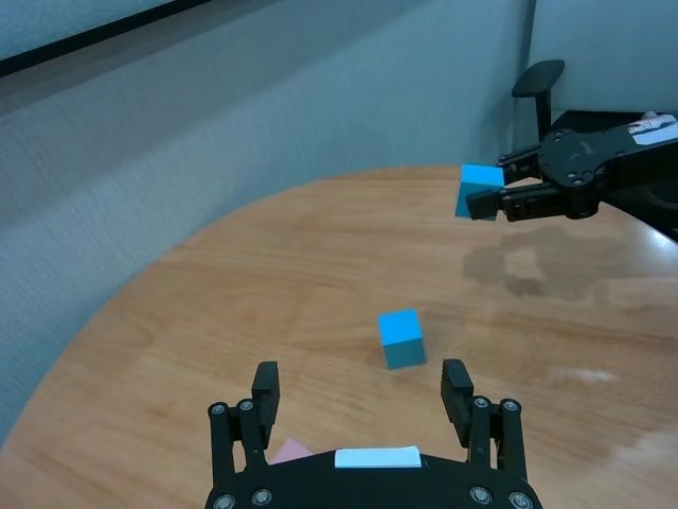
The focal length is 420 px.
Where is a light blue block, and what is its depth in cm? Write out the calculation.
Location: (400, 334)
Edge pixels: (396, 310), (406, 366)
Apparent size = √((406 - 396)² + (366 - 310)²) = 57 px
True size ≈ 4.2 cm
Depth = focal length · true size / apparent size = 420 · 4.2 / 57 = 30.9 cm
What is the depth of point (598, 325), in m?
0.304
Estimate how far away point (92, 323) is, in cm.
45.6
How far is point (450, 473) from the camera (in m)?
0.101
